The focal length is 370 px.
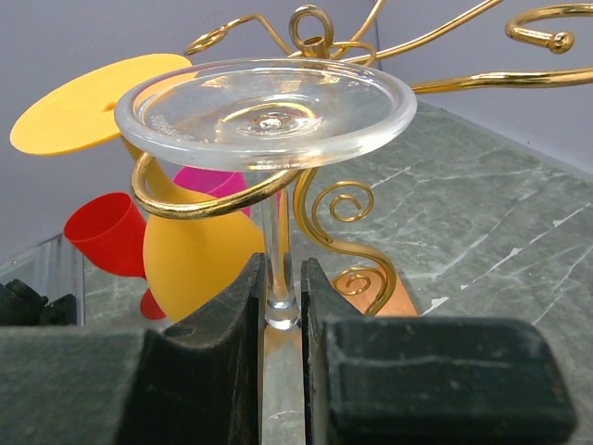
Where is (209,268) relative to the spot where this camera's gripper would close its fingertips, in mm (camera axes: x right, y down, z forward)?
(-46, 9, 42)

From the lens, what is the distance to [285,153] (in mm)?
72

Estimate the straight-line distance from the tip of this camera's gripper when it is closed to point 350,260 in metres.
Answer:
0.355

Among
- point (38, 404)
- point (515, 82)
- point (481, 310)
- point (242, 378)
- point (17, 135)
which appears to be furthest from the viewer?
point (481, 310)

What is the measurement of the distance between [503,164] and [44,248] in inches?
32.56

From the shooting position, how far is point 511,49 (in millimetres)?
529

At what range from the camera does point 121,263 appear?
43.1cm

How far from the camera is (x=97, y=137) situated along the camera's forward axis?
0.124 meters

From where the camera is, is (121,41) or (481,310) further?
(121,41)

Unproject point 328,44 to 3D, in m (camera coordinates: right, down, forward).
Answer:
(0.012, -0.082, 0.169)

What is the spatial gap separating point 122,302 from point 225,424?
0.550 m

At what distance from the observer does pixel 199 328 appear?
0.076 m

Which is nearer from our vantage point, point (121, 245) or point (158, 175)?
point (158, 175)

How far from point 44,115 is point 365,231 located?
0.430 m

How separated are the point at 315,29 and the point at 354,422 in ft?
2.626

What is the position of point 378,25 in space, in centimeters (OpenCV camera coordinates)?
(16.1, -41.7, 77.7)

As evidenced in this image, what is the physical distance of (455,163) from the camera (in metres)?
0.585

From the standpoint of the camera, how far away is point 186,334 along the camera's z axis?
0.073 m

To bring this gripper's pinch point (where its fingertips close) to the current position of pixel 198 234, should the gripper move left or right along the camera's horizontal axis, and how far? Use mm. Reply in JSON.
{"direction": "left", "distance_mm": 51}

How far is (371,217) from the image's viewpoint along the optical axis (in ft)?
1.793

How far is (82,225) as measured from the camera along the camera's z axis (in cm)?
43.8

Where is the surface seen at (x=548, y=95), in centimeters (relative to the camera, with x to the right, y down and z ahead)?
(35.0, -17.8, 51.4)

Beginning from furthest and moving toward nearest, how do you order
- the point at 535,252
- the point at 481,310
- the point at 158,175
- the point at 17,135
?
the point at 535,252 → the point at 481,310 → the point at 158,175 → the point at 17,135

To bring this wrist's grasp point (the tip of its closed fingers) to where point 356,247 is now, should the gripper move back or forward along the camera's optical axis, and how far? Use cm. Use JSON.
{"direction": "forward", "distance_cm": 11.6}

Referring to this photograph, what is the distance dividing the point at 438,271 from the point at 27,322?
0.498 meters

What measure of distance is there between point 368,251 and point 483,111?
1.644 feet

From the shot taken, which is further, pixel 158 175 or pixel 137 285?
pixel 137 285
